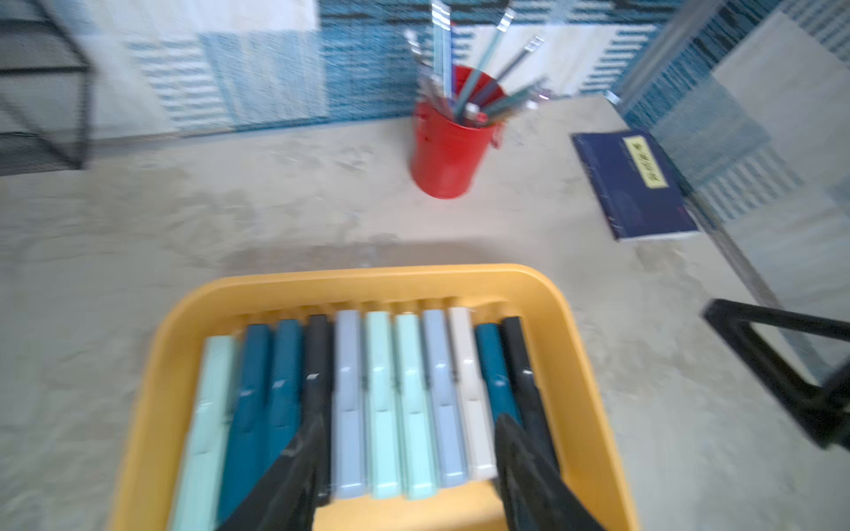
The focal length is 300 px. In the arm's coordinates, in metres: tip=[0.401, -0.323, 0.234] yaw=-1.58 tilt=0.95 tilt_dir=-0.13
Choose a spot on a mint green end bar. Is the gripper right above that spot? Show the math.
Mint green end bar: pixel (382, 397)
Going straight down, the gripper lands at: (381, 424)
Gap right in the image ≈ -0.001 m
Gap up in the image ≈ 0.020 m
Image right, in the arm's axes = (cos(yaw), sin(yaw)) = (cos(-1.58), sin(-1.58)) = (-0.009, -1.000)
Image up, in the arm's axes = (-sin(yaw), cos(yaw)) = (1.000, -0.009)
Move = gap right · image right + gap up · image up = -0.001 · (-0.009, -1.000) + 0.020 · (1.000, -0.009) = (0.020, 0.001) m
New position = tip + move = (0.401, -0.323) + (0.020, 0.001) = (0.421, -0.322) m
Length of the move = √(0.020² + 0.001²) = 0.02002 m
Lined up (within 0.02 m)? 0.02002 ≥ 0.02, so no
